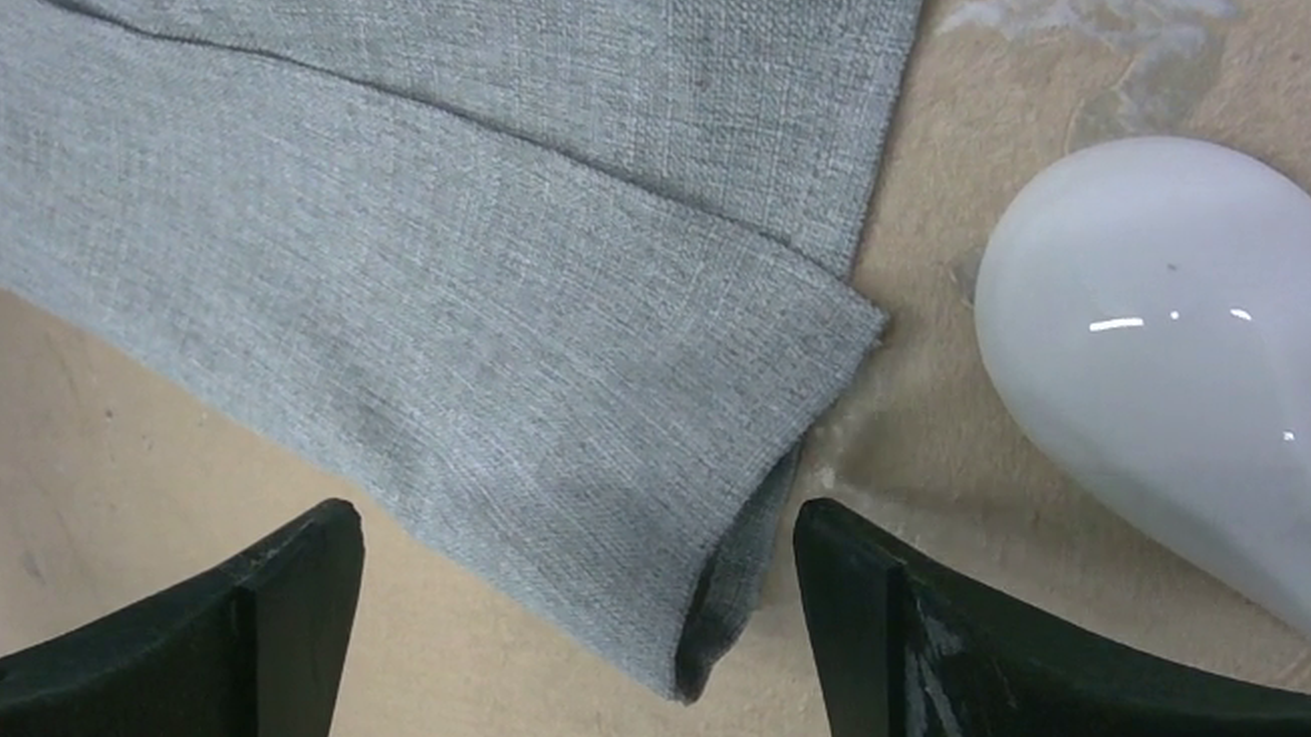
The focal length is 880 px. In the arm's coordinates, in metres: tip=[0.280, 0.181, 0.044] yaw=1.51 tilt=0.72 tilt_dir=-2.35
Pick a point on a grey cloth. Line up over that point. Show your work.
Grey cloth: at (430, 179)
Going straight down, the gripper lands at: (653, 455)
Offset right in the image ≈ -0.055 m
Offset up in the image ≈ 0.047 m
Image right, in the arm's axes = (cos(yaw), sin(yaw)) = (cos(1.51), sin(1.51)) = (0.061, 0.998)
Image up, in the arm's axes = (-sin(yaw), cos(yaw)) = (-0.998, 0.061)
Move = offset right · image right + offset up · image up = -0.055 · (0.061, 0.998) + 0.047 · (-0.998, 0.061) = (-0.050, -0.052) m
Goal = tip + move = (0.280, 0.181) + (-0.050, -0.052) = (0.230, 0.129) m
Distance to move = √((-0.050)² + (-0.052)²) = 0.072 m
Lined up already (within 0.02 m)? 0.072 ≥ 0.02, so no
